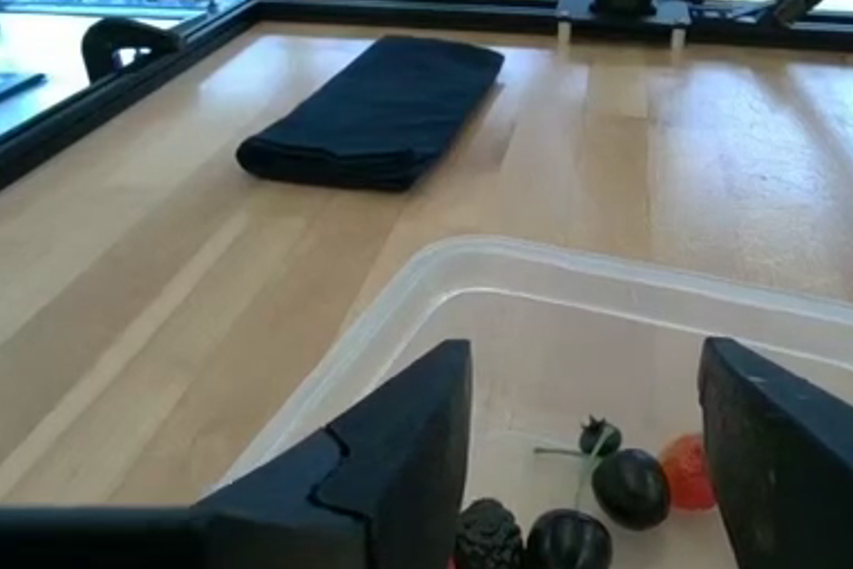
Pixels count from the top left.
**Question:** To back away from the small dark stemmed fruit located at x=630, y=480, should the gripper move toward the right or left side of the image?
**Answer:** left

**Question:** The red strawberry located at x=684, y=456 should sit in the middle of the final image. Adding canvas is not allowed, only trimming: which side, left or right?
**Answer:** left

